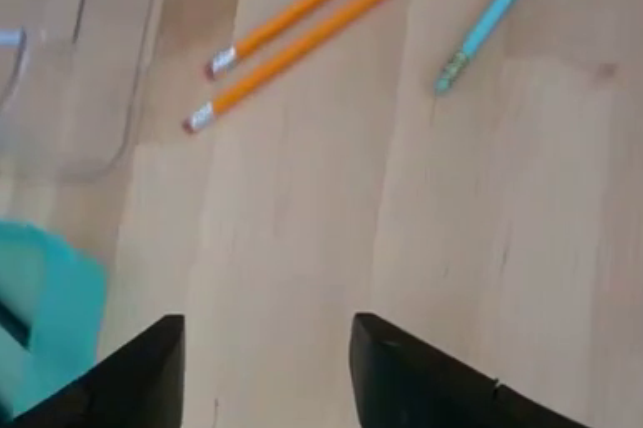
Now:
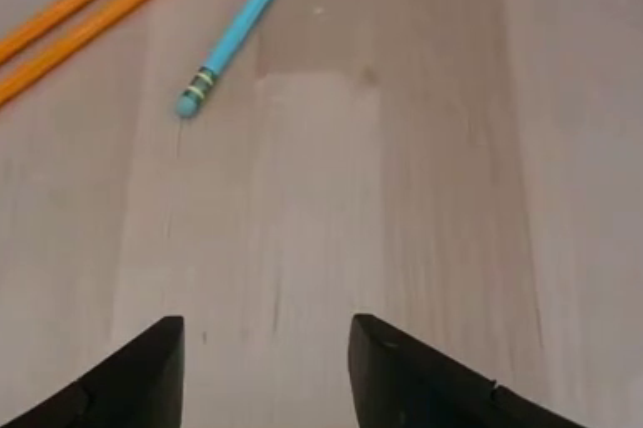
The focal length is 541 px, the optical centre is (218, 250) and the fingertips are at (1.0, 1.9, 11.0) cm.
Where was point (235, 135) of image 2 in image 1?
[482, 113]
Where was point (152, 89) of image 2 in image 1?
[409, 66]
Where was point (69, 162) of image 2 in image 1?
[337, 125]
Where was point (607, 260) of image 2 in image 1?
out of view
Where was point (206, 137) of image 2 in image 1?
[457, 112]
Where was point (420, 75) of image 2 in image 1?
out of view
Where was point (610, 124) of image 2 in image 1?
out of view
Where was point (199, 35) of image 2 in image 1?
[454, 19]
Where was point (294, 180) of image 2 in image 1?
[530, 156]
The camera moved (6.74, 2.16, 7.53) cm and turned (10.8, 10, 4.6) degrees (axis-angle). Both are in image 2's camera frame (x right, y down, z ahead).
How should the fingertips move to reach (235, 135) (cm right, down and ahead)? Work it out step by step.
Same point in image 1: (482, 113)
Lens distortion: small
Corrected for the turn = (482, 113) rotated by (-10.8, -10, -4.6) degrees = (361, 208)
Parallax in x = 361 − 235 = 126 px
Pixels from centre = 361 − 218 = 143 px
Depth = (focal length × move right − pixels from centre × move ahead) / parallax = (541 × 6.74 − 143 × 7.53) / 126 = (3646.34 − 1076.79) / 126 = 2569.55 / 126 = 20.4 cm
Right of the camera = (x − centre x) × depth / focal length = (235 − 218) × 20.4 / 541 = 0.6 cm
Down from the camera = (y − centre y) × depth / focal length = (135 − 250) × 20.4 / 541 = -4.3 cm
Offset = (right, down, depth) − fingertips = (0.6, -4.3, 20.4) − (1.0, 1.9, 11.0) = (-0.4, -6.2, 9.4) cm
If I closed now, would that point be between the fingertips? no
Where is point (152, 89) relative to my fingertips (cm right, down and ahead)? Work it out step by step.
Same point in image 1: (409, 66)
Lens distortion: small
Corrected for the turn = (409, 66) rotated by (-10.8, -10, -4.6) degrees = (292, 170)
Parallax in x = 292 − 152 = 140 px
Pixels from centre = 292 − 218 = 74 px
Depth = (focal length × move right − pixels from centre × move ahead) / parallax = (541 × 6.74 − 74 × 7.53) / 140 = (3646.34 − 557.22) / 140 = 3089.12 / 140 = 22.1 cm
Right of the camera = (x − centre x) × depth / focal length = (152 − 218) × 22.1 / 541 = -2.7 cm
Down from the camera = (y − centre y) × depth / focal length = (89 − 250) × 22.1 / 541 = -6.6 cm
Offset = (right, down, depth) − fingertips = (-2.7, -6.6, 22.1) − (1.0, 1.9, 11.0) = (-3.7, -8.5, 11.1) cm
If I closed now, would that point be between the fingertips? no
